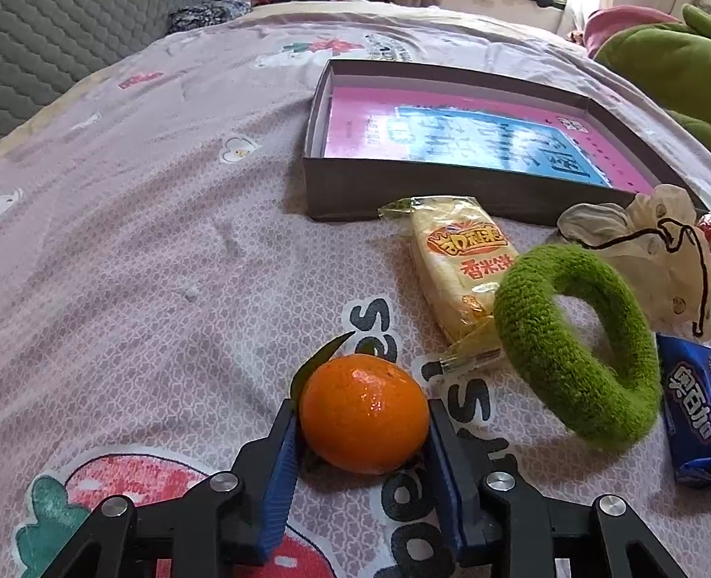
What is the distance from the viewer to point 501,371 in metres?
0.132

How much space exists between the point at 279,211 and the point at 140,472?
145 millimetres

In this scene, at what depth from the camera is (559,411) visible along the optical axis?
0.289 feet

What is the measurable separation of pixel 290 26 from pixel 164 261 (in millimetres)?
656

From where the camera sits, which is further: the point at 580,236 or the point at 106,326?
the point at 580,236

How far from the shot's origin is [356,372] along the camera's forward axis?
0.332ft

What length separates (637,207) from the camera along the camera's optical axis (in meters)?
0.161

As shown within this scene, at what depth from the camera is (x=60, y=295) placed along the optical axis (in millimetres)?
142

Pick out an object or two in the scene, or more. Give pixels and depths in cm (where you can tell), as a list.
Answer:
- orange tangerine (365, 413): 9.3 cm
- green fuzzy ring (578, 340)
- shallow grey box (471, 187): 18.9 cm
- yellow snack pack (461, 266): 13.8 cm
- grey headboard (6, 16)

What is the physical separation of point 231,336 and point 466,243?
3.93 inches

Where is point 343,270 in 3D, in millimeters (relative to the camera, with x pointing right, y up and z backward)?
(-6, 8, -170)

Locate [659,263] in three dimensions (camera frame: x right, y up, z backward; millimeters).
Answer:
(136, 14, -129)

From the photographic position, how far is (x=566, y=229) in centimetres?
17.0

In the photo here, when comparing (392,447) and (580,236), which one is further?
(580,236)

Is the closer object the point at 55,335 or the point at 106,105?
the point at 55,335

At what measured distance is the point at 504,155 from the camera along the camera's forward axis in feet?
0.840

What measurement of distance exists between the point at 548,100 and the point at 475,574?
43.6 cm

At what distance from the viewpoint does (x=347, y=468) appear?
9.5 cm
